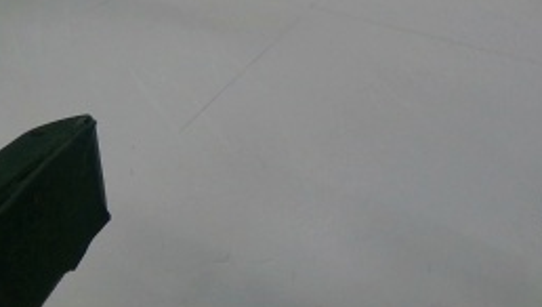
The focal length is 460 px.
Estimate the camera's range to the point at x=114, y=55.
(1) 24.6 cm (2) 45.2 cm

(1)

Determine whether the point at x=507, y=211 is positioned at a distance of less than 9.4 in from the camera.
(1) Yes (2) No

(1)

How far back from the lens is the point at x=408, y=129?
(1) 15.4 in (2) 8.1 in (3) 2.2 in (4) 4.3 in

(2)

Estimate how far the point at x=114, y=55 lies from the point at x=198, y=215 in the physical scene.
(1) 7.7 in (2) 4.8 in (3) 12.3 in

(2)

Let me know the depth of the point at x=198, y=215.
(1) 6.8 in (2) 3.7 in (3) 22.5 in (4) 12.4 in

(1)

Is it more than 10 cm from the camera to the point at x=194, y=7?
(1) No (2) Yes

(2)

